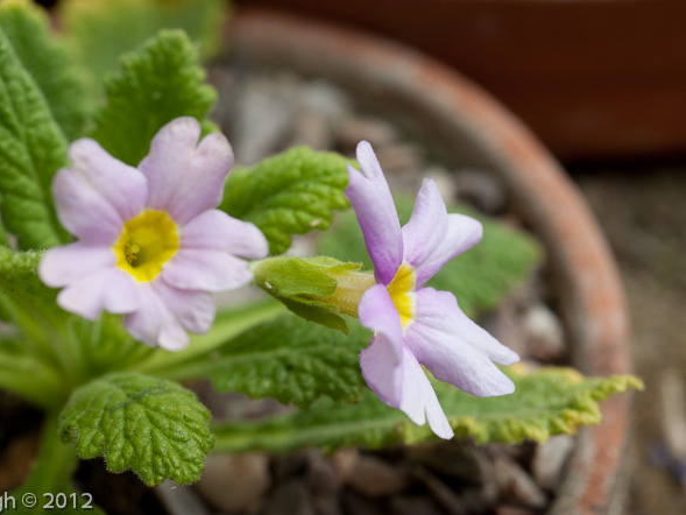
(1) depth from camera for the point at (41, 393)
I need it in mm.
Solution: roughly 176mm
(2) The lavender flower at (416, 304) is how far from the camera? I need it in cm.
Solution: roughly 13.7cm
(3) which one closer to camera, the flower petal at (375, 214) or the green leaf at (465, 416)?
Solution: the flower petal
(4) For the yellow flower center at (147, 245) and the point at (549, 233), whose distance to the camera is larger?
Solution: the point at (549, 233)
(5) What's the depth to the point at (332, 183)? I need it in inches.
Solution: roughly 6.2in
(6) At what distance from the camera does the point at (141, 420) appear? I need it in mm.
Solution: roughly 141mm
